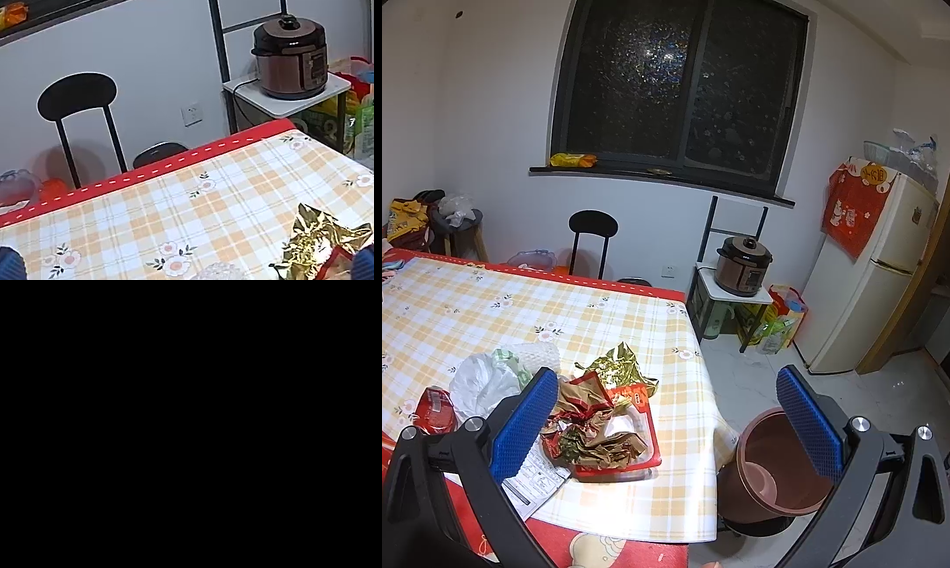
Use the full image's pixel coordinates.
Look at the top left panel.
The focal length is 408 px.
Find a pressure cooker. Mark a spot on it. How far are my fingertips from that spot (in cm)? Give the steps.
Where the fingertips would meet: at (189, 244), depth ~ 13.1 cm
Pressure cooker: at (289, 56), depth ~ 137.4 cm
Forward = object depth - fingertip depth = 137.4 - 13.1 = 124.3 cm
Right of the fingertips ~ 34.7 cm
Down from the fingertips ~ -32.2 cm
Straight-line distance = sqrt(forward**2 + right**2 + down**2) = sqrt(124.3**2 + 34.7**2 + (-32.2)**2) = 133.0 cm
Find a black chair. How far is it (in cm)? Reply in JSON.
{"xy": [77, 96], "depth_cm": 118.8}
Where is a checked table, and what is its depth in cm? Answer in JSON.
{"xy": [124, 224], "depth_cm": 65.6}
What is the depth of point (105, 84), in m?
1.188
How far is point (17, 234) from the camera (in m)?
0.677
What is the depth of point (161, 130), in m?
1.718
